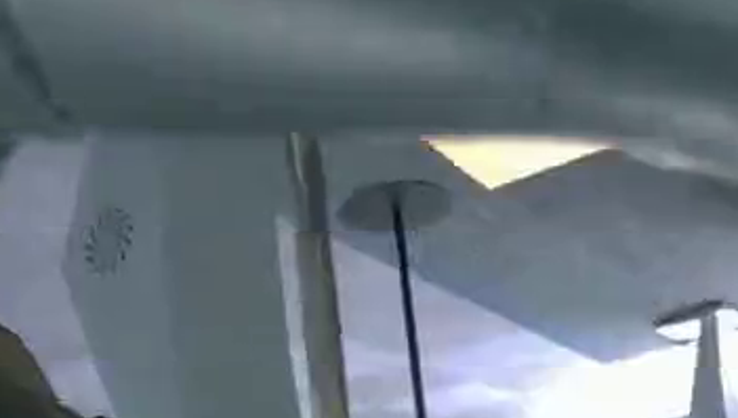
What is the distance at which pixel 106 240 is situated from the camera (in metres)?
1.303

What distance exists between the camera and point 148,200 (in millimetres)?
1279

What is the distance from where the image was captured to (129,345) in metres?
1.224

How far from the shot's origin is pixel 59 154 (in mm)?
2128

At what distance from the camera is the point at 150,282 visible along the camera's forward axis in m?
1.233
